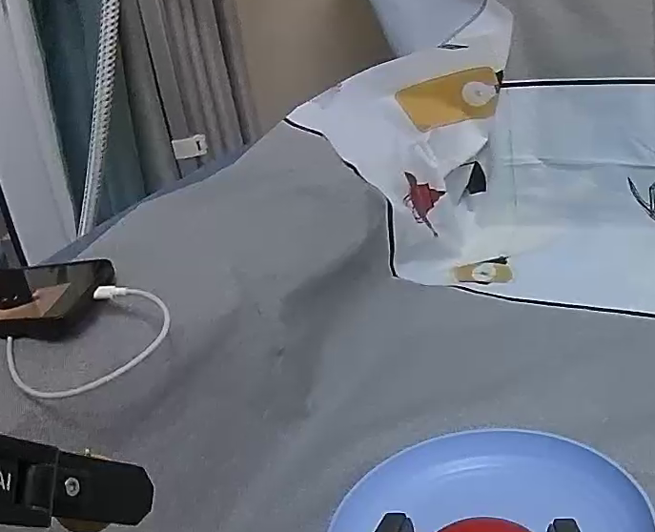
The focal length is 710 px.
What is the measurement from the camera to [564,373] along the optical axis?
54.6 cm

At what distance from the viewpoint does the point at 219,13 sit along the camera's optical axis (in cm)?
114.9

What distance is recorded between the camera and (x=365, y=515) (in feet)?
1.420

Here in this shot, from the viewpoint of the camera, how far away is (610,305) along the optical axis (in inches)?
24.60

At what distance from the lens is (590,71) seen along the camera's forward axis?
69.6 centimetres

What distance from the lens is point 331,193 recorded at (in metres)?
0.638

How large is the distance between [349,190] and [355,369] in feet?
0.536

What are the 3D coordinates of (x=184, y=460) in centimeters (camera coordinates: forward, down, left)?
(46.4, 12.6, 10.0)

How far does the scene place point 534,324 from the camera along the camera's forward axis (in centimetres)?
61.8

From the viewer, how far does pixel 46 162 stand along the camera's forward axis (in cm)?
117.2

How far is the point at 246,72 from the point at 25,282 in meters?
0.817

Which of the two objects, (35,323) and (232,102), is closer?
(35,323)

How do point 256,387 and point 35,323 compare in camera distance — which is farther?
point 256,387

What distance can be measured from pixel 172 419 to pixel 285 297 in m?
0.138

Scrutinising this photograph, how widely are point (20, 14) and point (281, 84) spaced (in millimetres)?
468

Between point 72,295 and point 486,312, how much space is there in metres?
0.375

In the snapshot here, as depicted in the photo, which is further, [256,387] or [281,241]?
[281,241]

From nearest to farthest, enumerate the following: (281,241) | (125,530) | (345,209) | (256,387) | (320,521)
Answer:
1. (125,530)
2. (320,521)
3. (256,387)
4. (281,241)
5. (345,209)

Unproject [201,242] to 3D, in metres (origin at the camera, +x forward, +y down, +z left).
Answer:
(0.541, -0.019, 0.096)

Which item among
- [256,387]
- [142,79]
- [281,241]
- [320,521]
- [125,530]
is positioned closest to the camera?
[125,530]

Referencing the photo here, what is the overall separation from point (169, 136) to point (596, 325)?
70.7 cm

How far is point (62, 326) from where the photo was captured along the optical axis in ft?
1.408

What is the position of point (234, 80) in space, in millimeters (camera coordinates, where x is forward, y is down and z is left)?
(1193, -316, 167)
